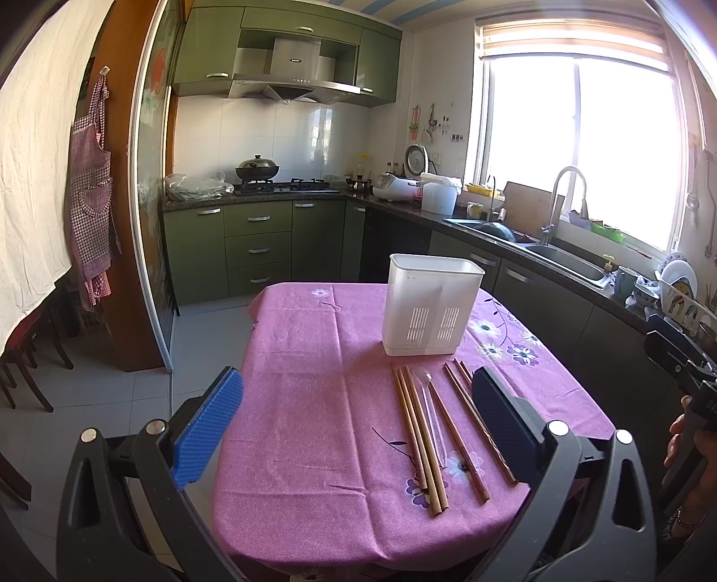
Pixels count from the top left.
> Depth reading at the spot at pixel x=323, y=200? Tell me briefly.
Around 186.2 cm.
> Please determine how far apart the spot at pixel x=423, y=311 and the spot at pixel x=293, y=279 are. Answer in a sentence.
The distance is about 172.5 cm.
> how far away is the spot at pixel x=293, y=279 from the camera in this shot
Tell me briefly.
203.2 cm, roughly.
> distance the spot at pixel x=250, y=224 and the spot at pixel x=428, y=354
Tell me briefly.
Approximately 157.6 cm.
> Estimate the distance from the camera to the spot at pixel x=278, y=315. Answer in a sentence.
The depth is 53.3 cm.
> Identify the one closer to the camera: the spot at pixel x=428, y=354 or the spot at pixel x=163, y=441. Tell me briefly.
Should be the spot at pixel x=163, y=441.
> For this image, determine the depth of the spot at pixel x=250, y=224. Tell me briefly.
Maybe 168.3 cm.
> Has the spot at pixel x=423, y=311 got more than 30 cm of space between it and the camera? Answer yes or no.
Yes.
